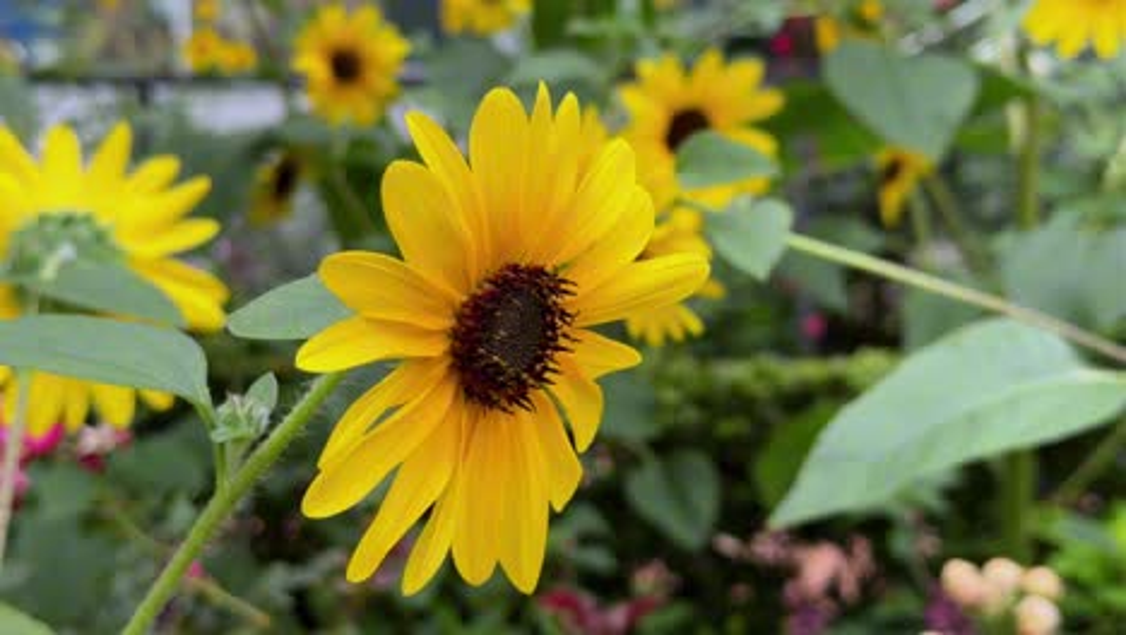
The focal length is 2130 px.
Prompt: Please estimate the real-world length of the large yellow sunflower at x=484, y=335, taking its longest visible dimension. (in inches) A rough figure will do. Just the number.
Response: 4

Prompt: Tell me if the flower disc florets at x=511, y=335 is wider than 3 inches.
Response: No.

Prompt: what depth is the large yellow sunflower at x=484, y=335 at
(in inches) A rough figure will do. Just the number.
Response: 17

